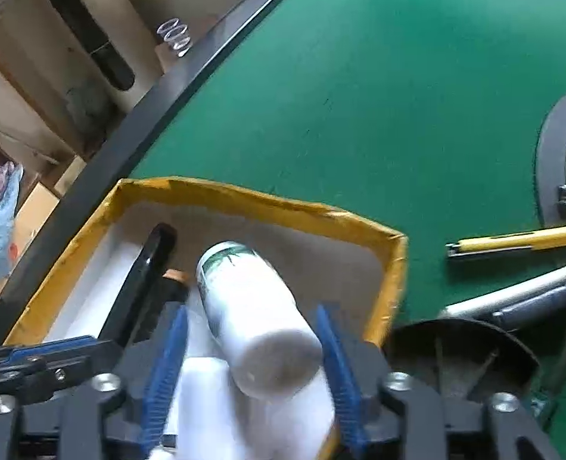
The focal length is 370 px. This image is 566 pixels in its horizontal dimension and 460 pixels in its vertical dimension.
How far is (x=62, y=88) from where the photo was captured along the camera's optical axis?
1542mm

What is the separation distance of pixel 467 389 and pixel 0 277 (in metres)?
1.508

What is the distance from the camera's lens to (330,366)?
0.099m

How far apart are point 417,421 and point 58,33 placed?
1.927 meters

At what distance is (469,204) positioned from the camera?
17.4cm

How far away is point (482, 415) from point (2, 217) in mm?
1505

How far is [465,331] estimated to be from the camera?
0.122 meters

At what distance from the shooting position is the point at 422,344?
0.127 metres

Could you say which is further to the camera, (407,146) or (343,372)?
(407,146)

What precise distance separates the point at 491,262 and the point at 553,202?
53 mm

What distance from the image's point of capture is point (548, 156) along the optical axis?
0.168 meters

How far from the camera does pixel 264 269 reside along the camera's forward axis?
0.139 m

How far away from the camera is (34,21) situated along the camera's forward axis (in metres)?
1.229

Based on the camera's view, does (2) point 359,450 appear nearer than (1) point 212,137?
Yes

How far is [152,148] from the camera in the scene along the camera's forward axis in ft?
0.947

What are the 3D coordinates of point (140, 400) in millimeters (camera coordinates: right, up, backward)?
(-32, -39, -72)

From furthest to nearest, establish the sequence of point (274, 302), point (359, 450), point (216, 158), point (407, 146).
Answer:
point (216, 158) > point (407, 146) > point (274, 302) > point (359, 450)

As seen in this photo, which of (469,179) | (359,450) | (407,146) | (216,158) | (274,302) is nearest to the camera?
(359,450)

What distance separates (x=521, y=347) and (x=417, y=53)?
0.743 ft

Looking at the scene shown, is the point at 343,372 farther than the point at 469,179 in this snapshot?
No

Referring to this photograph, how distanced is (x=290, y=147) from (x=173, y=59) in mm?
947

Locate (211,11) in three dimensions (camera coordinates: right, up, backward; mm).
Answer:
(-296, 954, -1372)

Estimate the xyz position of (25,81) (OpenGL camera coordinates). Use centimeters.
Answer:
(-119.9, 69.5, -129.7)
